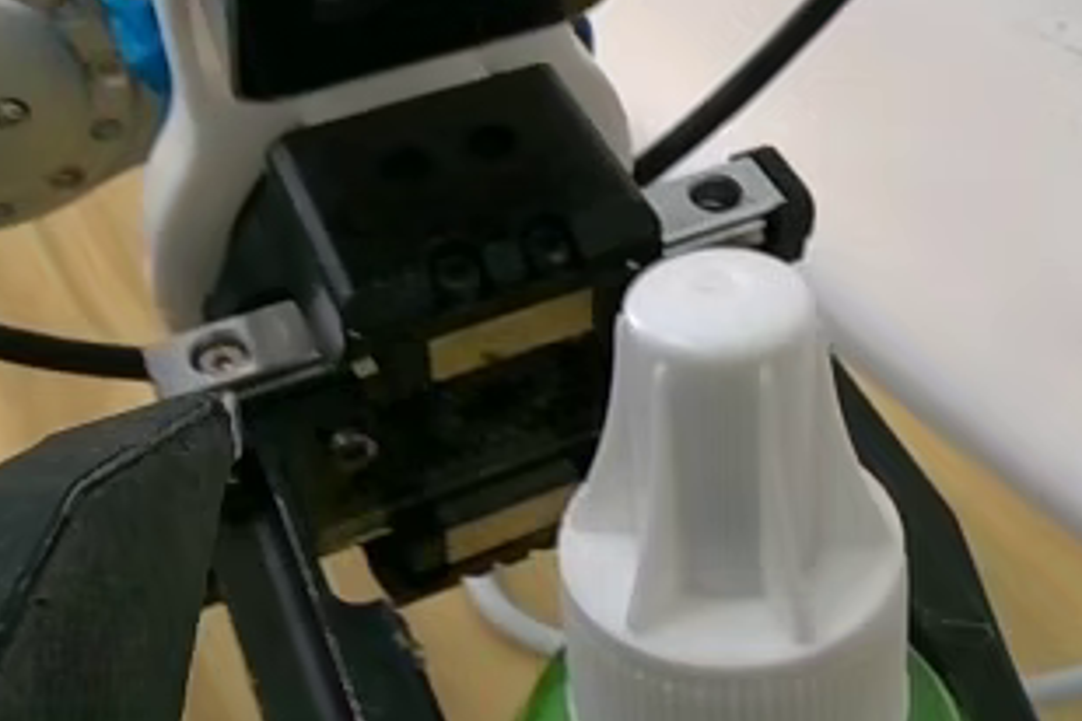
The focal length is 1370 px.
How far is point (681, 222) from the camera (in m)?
0.157
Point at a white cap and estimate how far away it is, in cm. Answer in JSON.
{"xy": [737, 600], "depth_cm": 9.7}
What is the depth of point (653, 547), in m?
0.097
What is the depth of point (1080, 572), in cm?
34.4
